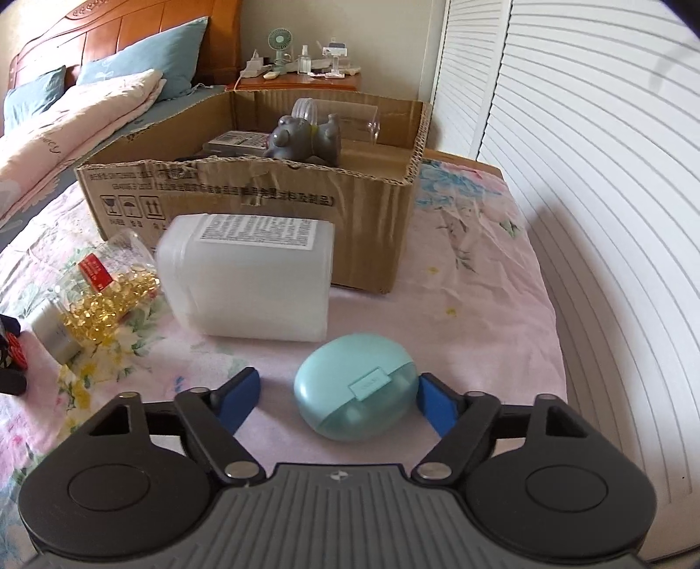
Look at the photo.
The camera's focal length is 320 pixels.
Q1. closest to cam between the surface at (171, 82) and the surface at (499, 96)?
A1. the surface at (499, 96)

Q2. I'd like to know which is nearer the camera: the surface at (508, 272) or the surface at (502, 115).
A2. the surface at (508, 272)

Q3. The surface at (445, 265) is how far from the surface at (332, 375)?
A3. around 131 mm

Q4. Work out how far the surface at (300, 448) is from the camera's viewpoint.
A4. around 137 mm

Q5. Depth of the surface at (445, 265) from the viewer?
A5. around 223 mm

